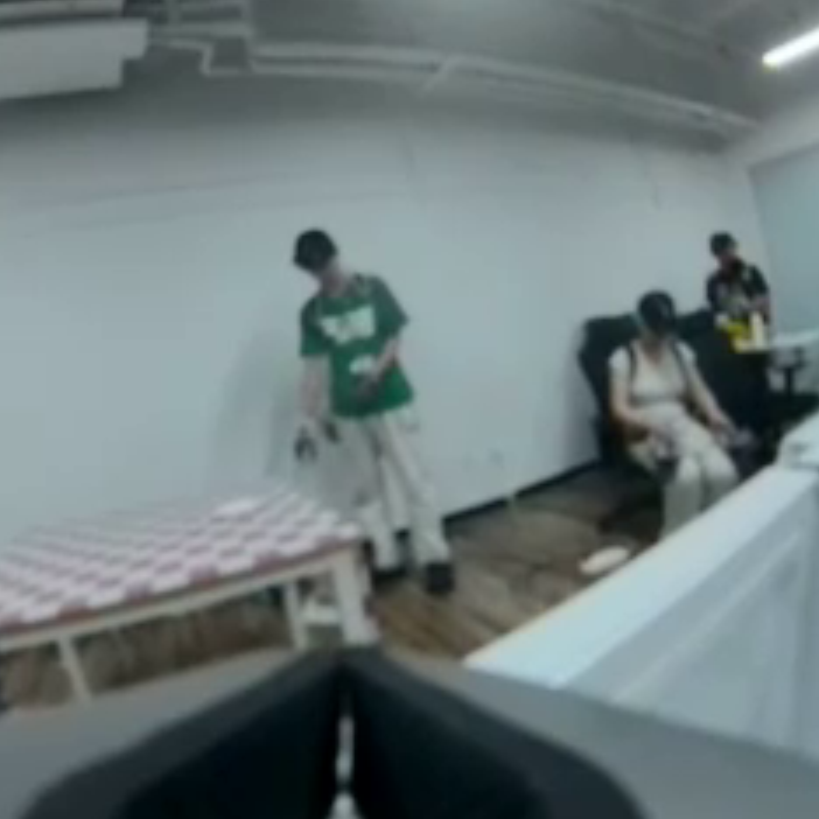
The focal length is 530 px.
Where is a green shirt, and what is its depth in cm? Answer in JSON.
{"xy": [341, 330], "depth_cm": 245.9}
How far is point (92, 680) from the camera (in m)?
2.02
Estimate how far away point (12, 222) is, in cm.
249.5
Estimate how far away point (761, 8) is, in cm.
328.8
